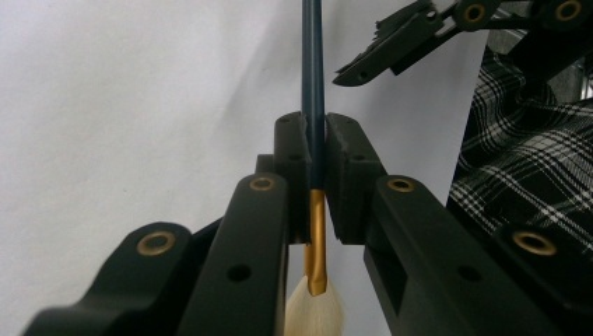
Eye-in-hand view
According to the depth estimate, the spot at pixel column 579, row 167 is 0.22m from the camera.
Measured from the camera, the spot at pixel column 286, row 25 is 0.19m away.
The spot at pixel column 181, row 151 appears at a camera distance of 0.15m.
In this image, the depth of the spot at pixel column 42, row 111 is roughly 0.15m.
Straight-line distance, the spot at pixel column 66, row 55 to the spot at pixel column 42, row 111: 0.03m.
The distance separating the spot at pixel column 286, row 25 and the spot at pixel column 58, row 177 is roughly 0.15m.
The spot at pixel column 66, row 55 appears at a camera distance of 0.16m.
